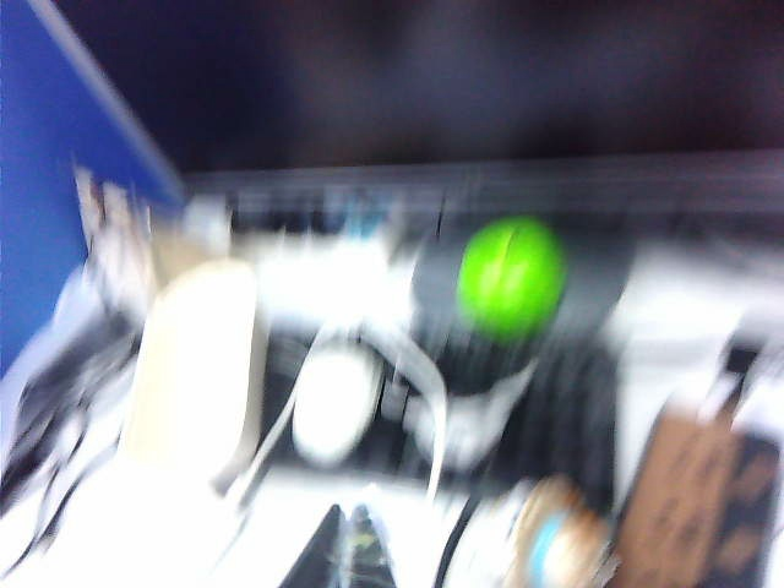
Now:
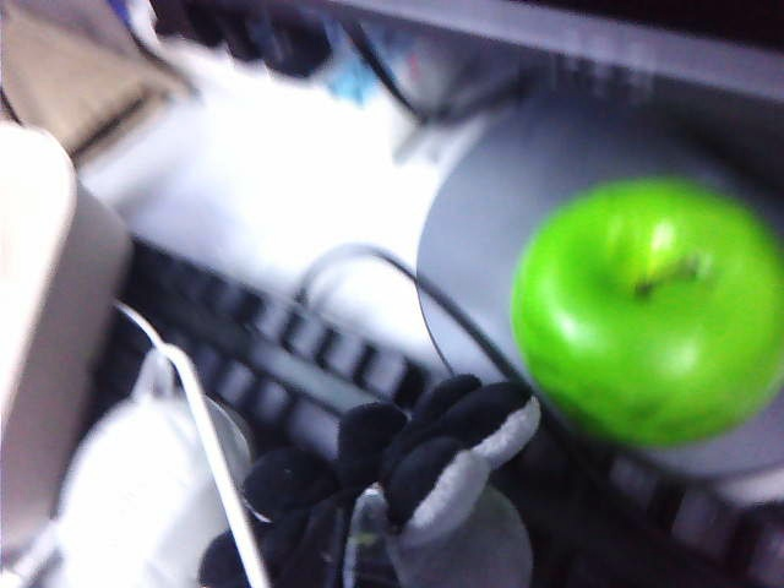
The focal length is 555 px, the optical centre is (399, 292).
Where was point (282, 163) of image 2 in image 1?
[325, 280]
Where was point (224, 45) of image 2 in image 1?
[280, 229]
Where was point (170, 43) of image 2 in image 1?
[245, 235]
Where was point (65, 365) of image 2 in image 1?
[259, 361]
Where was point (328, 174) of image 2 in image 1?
[354, 278]
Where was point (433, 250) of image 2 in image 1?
[421, 290]
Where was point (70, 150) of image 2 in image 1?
hidden
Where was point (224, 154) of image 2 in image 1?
[287, 285]
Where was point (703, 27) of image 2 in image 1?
[490, 159]
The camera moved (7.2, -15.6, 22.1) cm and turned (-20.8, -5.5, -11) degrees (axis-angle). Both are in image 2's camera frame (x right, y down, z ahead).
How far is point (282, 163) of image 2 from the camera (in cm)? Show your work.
In image 1: (325, 280)
Lens distortion: small
Without the rotation = (325, 280) rotated by (20.8, 5.5, 11) degrees = (400, 59)
Disparity in x = 400 - 282 = 118 px
Pixels from centre = 400 - 399 = 1 px
Depth = (focal length * move right - pixels from centre * move ahead) / disparity = (555 * 7.2 - 1 * 22.1) / 118 = (3996 - 22.1) / 118 = 3973.9 / 118 = 33.7 cm
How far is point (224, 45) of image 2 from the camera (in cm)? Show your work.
In image 1: (280, 229)
Lens distortion: small
Without the rotation = (280, 229) rotated by (20.8, 5.5, 11) degrees = (360, -10)
Disparity in x = 360 - 224 = 136 px
Pixels from centre = 360 - 399 = -39 px
Depth = (focal length * move right - pixels from centre * move ahead) / disparity = (555 * 7.2 - (-39) * 22.1) / 136 = (3996 - (-861.9)) / 136 = 4857.9 / 136 = 35.7 cm
